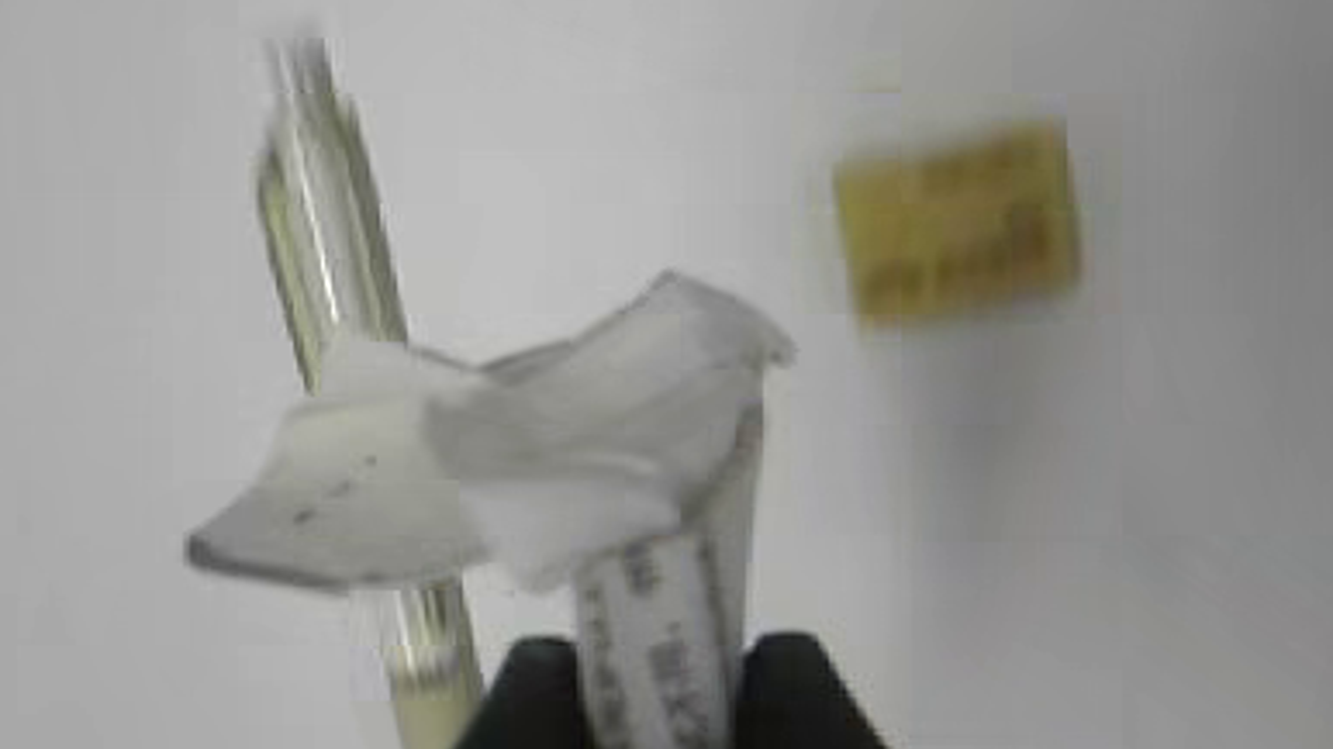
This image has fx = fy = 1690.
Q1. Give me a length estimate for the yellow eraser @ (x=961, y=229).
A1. around 3.4cm

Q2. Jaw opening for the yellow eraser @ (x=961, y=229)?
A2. around 2.4cm

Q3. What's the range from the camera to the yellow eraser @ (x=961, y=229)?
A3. around 25.9cm

